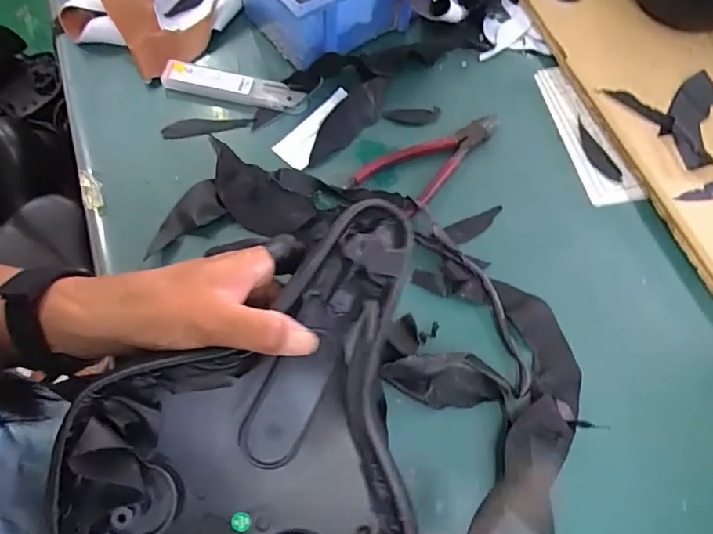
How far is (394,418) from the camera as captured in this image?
0.352 metres

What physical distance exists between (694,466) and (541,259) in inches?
6.92

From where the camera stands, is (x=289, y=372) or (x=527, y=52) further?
(x=527, y=52)

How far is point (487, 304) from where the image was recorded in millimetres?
389

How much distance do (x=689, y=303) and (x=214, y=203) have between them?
381mm

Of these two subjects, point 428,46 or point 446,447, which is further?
point 428,46

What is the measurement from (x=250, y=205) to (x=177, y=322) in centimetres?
17.2

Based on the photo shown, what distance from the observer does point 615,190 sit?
0.438m

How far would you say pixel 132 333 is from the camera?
259 mm

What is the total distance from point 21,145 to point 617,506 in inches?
35.54

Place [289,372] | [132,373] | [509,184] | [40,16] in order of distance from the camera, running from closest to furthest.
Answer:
[132,373], [289,372], [509,184], [40,16]

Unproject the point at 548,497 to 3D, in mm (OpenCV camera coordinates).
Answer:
(126, 151, 333)

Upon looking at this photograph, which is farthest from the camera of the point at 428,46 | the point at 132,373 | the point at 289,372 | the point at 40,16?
the point at 40,16

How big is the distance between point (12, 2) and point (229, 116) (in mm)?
1478

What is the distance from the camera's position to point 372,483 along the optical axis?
0.876 ft

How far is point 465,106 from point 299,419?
1.038ft

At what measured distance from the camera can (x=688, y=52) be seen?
1.629ft

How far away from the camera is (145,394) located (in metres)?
0.261

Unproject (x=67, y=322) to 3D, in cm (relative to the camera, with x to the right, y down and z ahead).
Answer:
(-14.9, 2.9, 26.2)

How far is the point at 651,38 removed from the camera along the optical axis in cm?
49.8

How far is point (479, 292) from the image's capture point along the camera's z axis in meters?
0.387

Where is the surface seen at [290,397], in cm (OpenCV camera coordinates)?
(-3.7, 7.3, 28.5)

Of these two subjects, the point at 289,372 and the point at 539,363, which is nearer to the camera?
the point at 289,372
